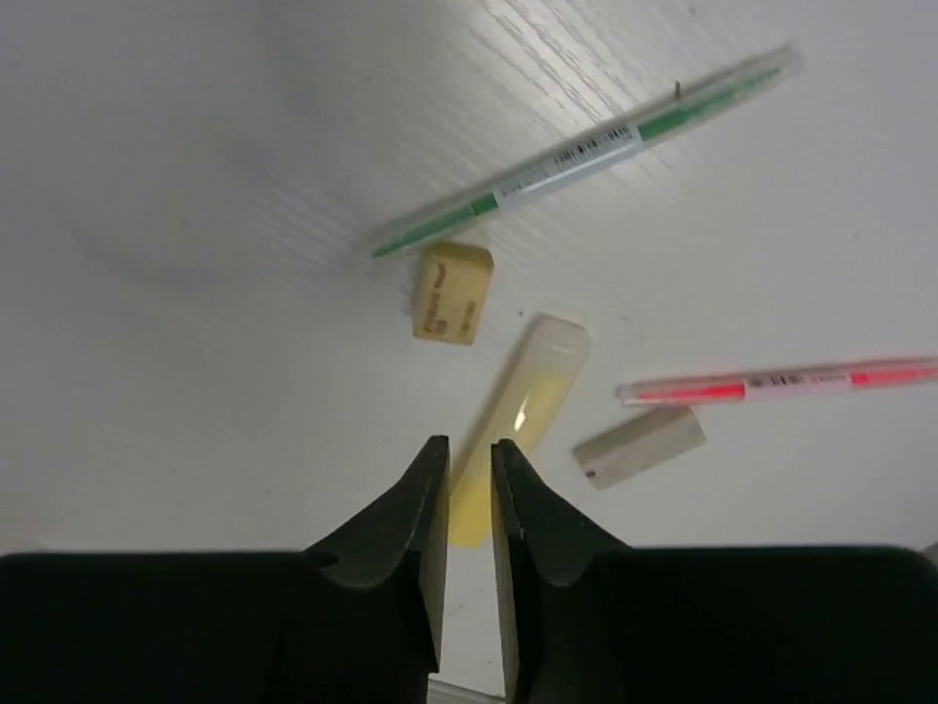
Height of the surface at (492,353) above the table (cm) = 0.0
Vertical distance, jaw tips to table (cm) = 7.4
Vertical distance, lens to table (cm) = 18.2
